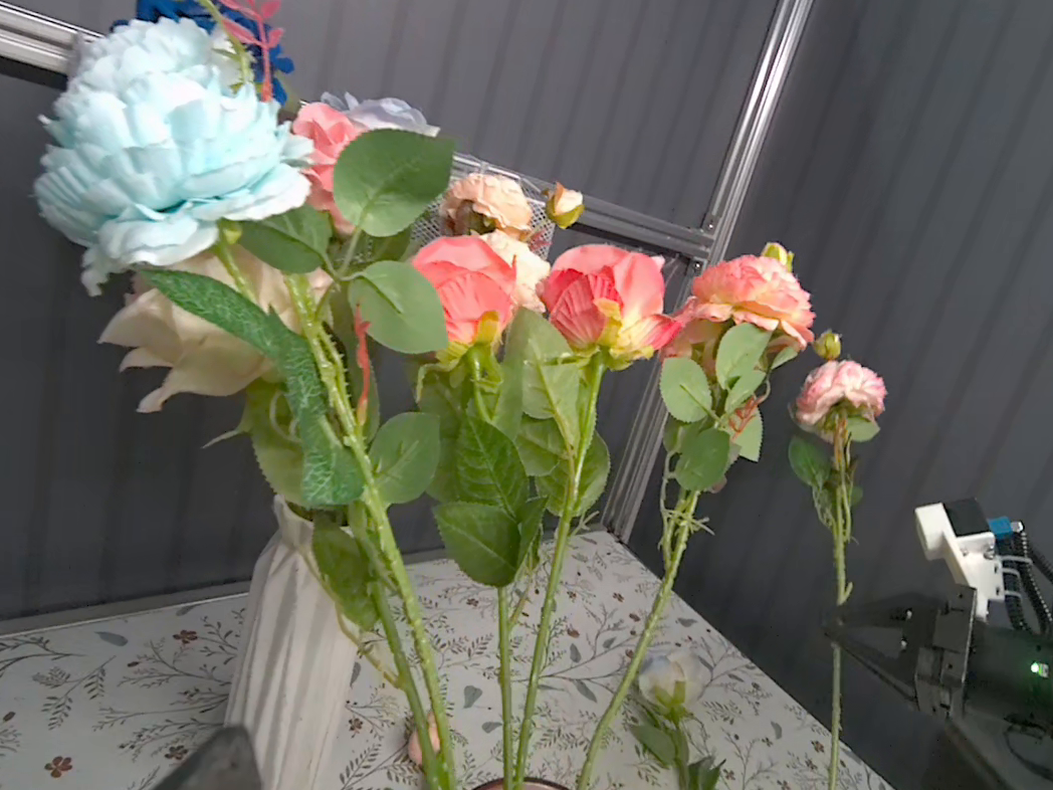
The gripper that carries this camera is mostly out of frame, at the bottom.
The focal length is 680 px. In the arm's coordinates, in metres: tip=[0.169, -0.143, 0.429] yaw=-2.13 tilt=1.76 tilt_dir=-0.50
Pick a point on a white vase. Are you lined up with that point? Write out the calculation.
White vase: at (299, 652)
Spot straight below the gripper: below the picture
Offset right in the picture ≈ -0.127 m
Offset up in the picture ≈ 0.324 m
Picture right, in the arm's axes = (cos(yaw), sin(yaw)) = (cos(-2.13), sin(-2.13)) = (-0.531, -0.848)
Picture up, in the arm's axes = (-sin(yaw), cos(yaw)) = (0.848, -0.531)
Move = offset right × picture right + offset up × picture up = -0.127 × (-0.531, -0.848) + 0.324 × (0.848, -0.531) = (0.342, -0.064) m
Target = tip + move = (0.169, -0.143) + (0.342, -0.064) = (0.511, -0.207) m
Length of the move = √(0.342² + (-0.064)²) = 0.348 m
Lined up (within 0.02 m)? 0.348 ≥ 0.02, so no
